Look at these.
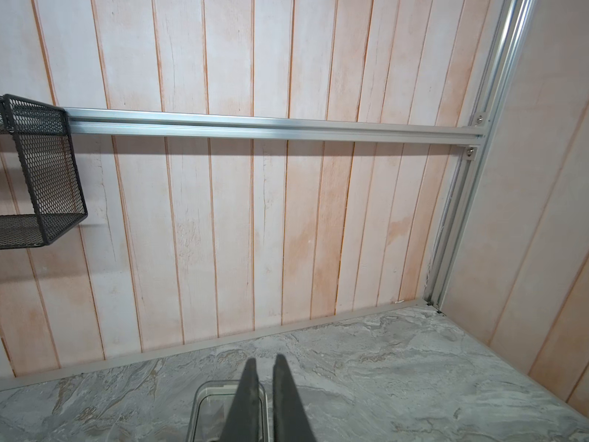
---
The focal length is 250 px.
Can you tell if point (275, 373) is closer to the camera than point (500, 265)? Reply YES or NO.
YES.
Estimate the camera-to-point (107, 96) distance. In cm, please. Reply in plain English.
I'd estimate 32.3cm.
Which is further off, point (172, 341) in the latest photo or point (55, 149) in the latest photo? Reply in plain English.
It's point (172, 341) in the latest photo.
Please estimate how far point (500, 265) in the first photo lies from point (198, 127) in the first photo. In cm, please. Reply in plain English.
About 63.5cm.
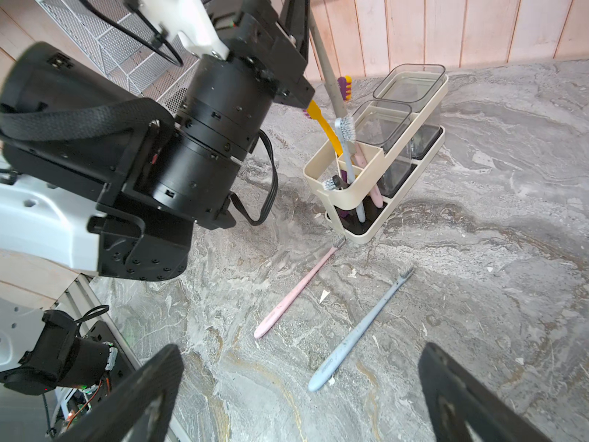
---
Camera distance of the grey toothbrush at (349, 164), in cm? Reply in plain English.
29.2cm, roughly.
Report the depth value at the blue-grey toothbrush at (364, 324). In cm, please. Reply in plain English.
Looks like 29.8cm.
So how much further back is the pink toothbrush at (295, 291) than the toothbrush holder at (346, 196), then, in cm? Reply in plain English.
by 7.4cm
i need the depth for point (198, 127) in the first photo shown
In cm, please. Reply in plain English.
Its depth is about 34.8cm.
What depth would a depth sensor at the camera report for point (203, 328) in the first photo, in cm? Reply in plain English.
I'd say 47.1cm.
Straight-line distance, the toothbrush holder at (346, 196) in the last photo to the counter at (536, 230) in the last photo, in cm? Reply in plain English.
It comes to 22.5cm.
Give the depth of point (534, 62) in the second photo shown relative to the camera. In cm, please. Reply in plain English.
Maybe 42.5cm.
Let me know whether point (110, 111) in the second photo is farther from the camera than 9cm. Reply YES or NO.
YES.
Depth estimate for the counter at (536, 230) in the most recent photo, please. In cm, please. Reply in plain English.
Roughly 27.8cm.
